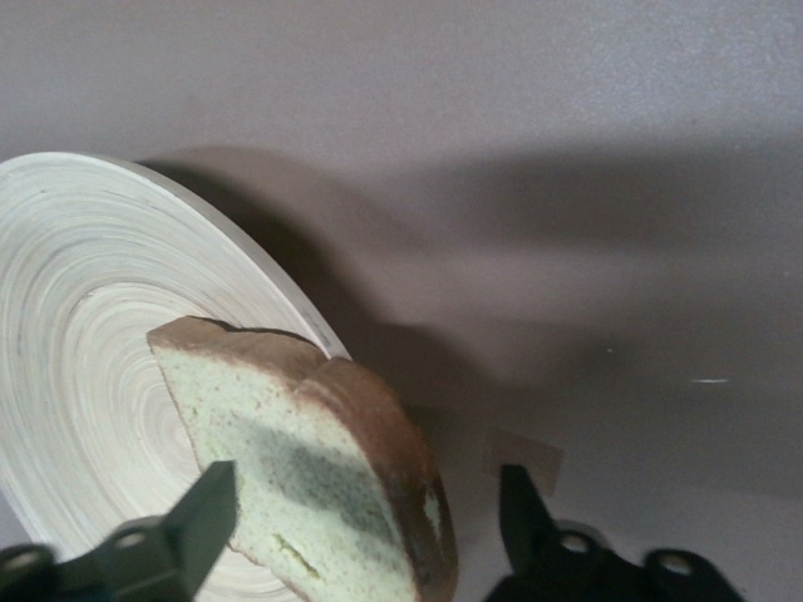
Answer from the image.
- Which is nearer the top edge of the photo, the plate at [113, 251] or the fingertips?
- The plate at [113, 251]
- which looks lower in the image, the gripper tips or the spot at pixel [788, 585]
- The spot at pixel [788, 585]
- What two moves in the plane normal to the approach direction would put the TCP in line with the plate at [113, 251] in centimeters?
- Left by 11.8 centimetres and up by 7.6 centimetres
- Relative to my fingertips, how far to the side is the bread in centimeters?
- Left by 0.8 centimetres
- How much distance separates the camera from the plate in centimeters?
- 21.4 centimetres
